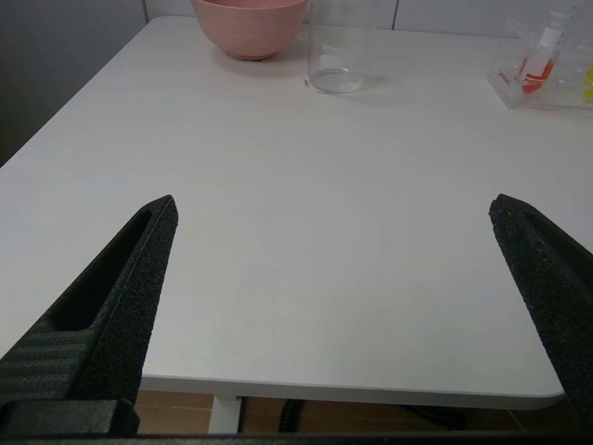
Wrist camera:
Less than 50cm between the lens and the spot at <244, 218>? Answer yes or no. yes
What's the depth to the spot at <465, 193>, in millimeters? 340mm
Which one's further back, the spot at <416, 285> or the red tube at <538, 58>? the red tube at <538, 58>
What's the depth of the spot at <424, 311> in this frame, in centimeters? 25.6cm
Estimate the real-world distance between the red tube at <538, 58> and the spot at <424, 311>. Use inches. 14.3in
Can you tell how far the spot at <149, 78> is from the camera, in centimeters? 47.0cm
